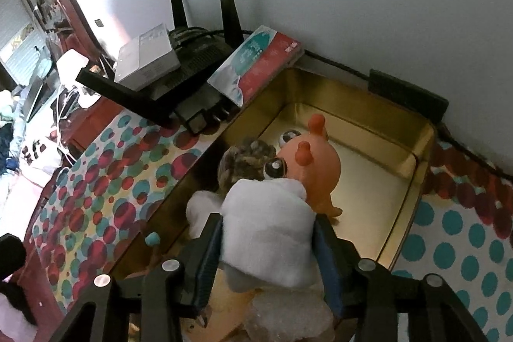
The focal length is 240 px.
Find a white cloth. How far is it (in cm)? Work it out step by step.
Pixel: (268, 218)
Edges: (223, 235), (312, 232)
Size in the image = sqrt((312 - 223)^2 + (235 - 232)^2) = 89 px
Physical size: about 4.0 cm
Depth = focal length * physical size / size in the image = 240 * 4.0 / 89 = 10.8 cm
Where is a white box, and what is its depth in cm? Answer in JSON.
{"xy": [147, 57], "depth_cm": 26.1}
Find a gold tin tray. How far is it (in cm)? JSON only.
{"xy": [382, 143], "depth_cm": 21.3}
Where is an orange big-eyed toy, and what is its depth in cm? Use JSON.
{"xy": [311, 160], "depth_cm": 12.9}
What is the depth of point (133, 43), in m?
0.306
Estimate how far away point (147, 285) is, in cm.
6.3
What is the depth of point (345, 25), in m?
0.223
